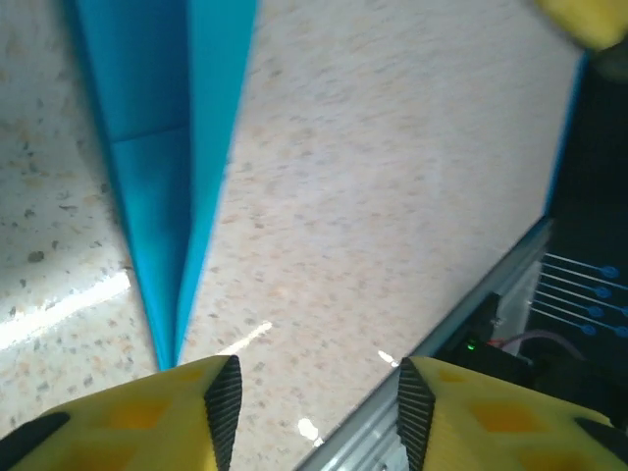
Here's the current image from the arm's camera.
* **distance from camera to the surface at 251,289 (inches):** 6.5
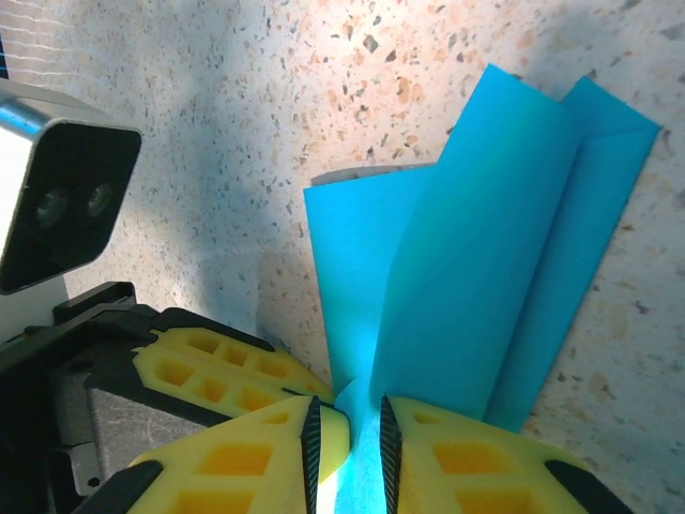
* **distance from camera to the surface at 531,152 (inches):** 2.7
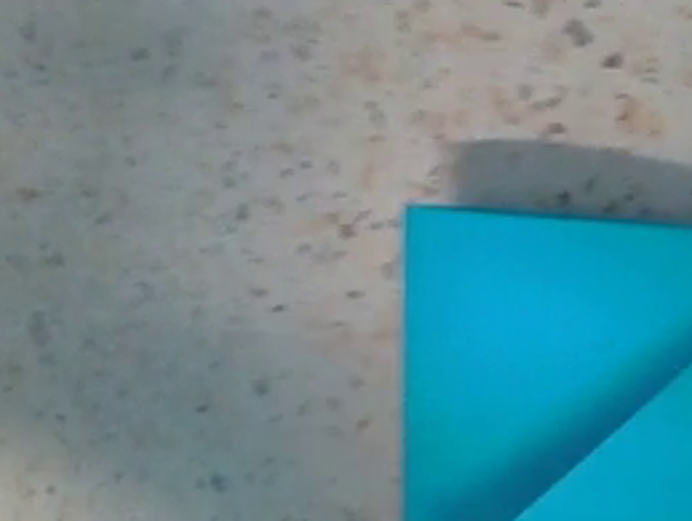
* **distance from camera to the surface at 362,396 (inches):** 7.7
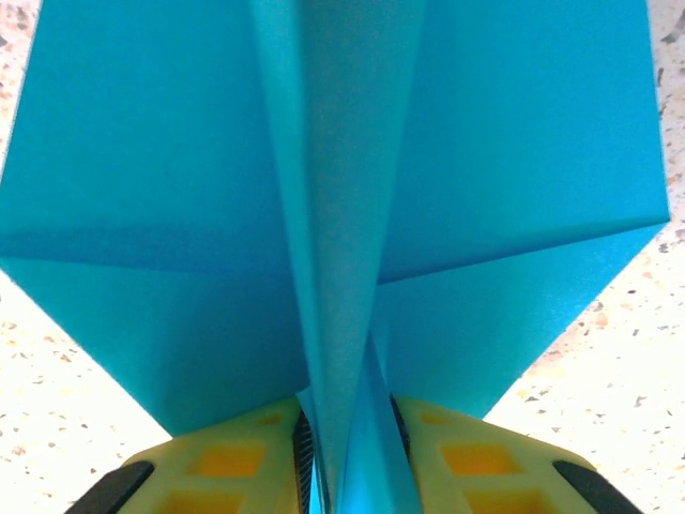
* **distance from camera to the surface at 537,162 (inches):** 3.1
